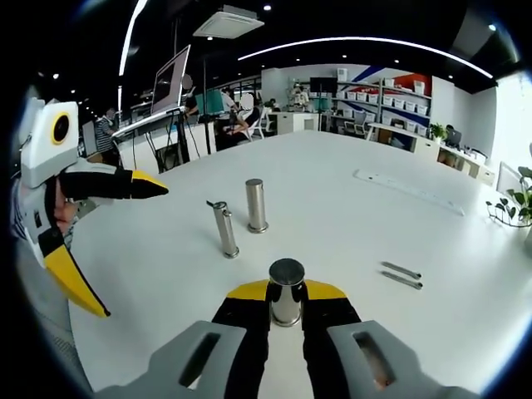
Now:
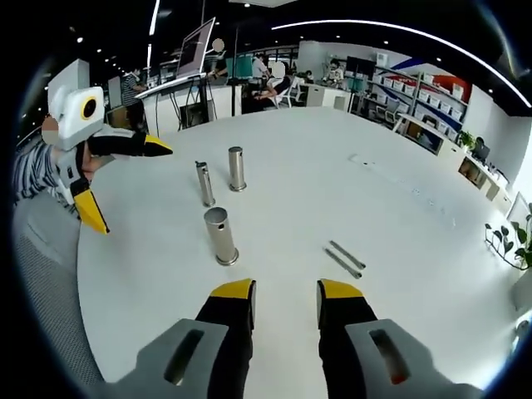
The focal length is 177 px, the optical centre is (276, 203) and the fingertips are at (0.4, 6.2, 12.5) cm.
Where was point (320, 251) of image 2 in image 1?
[376, 274]
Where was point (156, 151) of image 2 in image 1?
[147, 191]
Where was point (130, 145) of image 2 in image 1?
[114, 183]
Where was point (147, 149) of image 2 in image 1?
[135, 188]
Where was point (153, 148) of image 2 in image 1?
[143, 187]
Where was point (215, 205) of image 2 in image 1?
[241, 255]
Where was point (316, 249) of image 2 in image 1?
[370, 273]
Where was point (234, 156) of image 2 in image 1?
[254, 190]
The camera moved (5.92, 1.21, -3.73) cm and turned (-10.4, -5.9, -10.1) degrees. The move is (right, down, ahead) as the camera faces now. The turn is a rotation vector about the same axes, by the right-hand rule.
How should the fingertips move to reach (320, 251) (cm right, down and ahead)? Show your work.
Same point in image 1: (376, 274)
Lens distortion: too large to triangulate
Depth ≈ 19.1 cm
Right of the camera ≈ 4.9 cm
Down from the camera ≈ 5.4 cm
Offset = (right, down, depth) - fingertips = (4.9, 5.4, 19.1) - (0.4, 6.2, 12.5) = (4.5, -0.8, 6.6) cm
Between the fingers? no
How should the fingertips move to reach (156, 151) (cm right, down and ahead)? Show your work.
Same point in image 1: (147, 191)
Lens distortion: too large to triangulate
Depth ≈ 20.1 cm
Right of the camera ≈ -17.1 cm
Down from the camera ≈ -7.4 cm
Offset = (right, down, depth) - fingertips = (-17.1, -7.4, 20.1) - (0.4, 6.2, 12.5) = (-17.5, -13.6, 7.6) cm
Between the fingers? no
